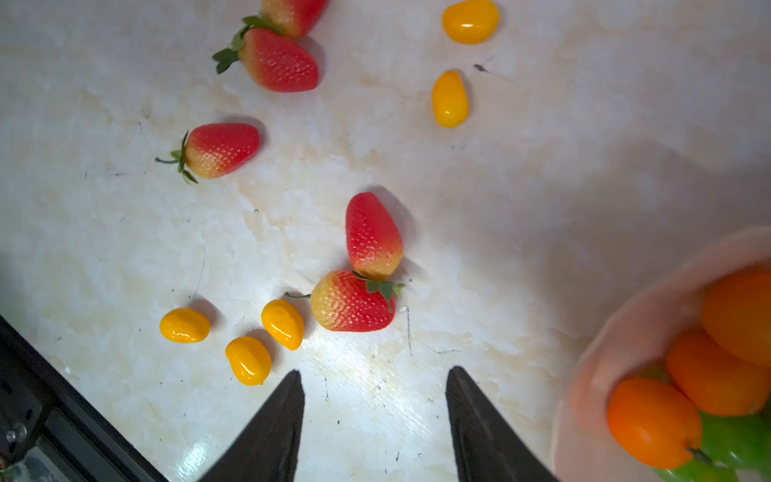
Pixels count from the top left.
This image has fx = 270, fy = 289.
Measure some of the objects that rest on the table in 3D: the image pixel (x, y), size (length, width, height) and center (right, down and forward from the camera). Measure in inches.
1. red strawberry: [374, 245]; [2.3, 1.4, 1.2]; [-0.3, -0.2, 7.8] in
2. red strawberry: [342, 301]; [2.3, 1.5, 1.2]; [-0.8, 1.6, 7.8] in
3. red strawberry: [275, 63]; [2.7, 1.8, 1.5]; [-3.4, -4.9, 8.1] in
4. yellow cherry tomato: [282, 320]; [1.5, 0.9, 0.8]; [-3.0, 2.3, 8.3] in
5. red strawberry: [213, 151]; [2.8, 1.5, 1.2]; [-5.3, -2.5, 8.4] in
6. yellow cherry tomato: [250, 362]; [1.5, 0.9, 0.8]; [-4.1, 3.4, 8.4] in
7. yellow cherry tomato: [180, 325]; [1.4, 0.8, 0.9]; [-6.3, 2.5, 8.6] in

